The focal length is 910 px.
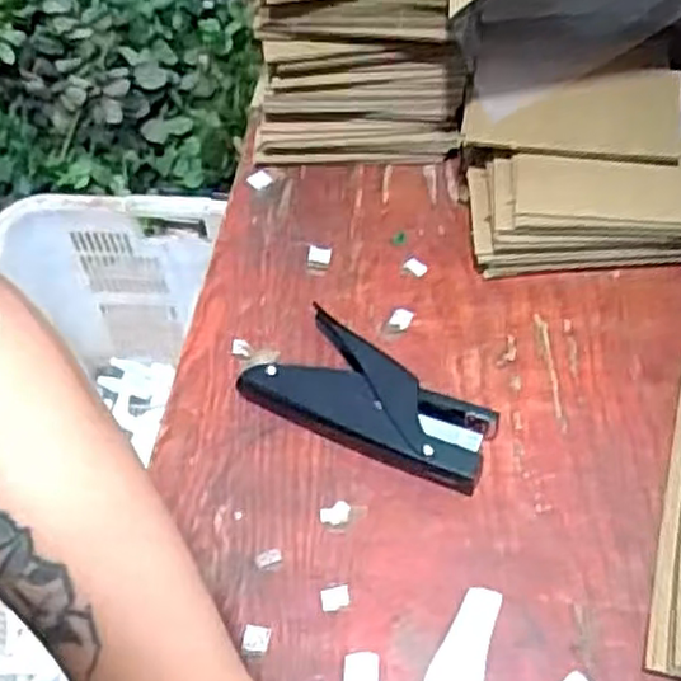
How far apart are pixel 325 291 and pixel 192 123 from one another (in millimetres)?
1287

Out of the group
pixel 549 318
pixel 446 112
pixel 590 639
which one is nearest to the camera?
pixel 590 639

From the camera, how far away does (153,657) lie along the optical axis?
0.301m

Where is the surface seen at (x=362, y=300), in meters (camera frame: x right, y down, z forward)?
(0.015, -0.026, 0.608)

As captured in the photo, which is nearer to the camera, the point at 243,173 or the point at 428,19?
the point at 428,19

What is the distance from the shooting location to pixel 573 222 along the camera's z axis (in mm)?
576

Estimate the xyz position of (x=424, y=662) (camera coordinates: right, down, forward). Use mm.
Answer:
(44, 167, 459)

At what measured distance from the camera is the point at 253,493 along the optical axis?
0.531 m

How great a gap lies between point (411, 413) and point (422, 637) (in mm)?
129

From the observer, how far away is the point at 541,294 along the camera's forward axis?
60.1 centimetres

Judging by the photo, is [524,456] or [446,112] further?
[446,112]

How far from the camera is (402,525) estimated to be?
0.513 metres

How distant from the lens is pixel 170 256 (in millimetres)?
1398

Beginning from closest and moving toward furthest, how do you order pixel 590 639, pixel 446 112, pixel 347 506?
pixel 590 639 → pixel 347 506 → pixel 446 112

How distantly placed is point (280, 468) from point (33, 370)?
242mm

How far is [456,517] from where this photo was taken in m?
0.511

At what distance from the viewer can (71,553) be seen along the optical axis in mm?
302

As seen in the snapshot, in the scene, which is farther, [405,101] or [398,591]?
[405,101]

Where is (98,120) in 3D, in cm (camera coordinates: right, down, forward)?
(-45.4, -41.2, 175.4)

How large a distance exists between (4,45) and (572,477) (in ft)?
5.102

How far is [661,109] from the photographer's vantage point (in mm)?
593

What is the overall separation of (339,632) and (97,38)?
1.565m

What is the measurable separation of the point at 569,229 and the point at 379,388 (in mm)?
162
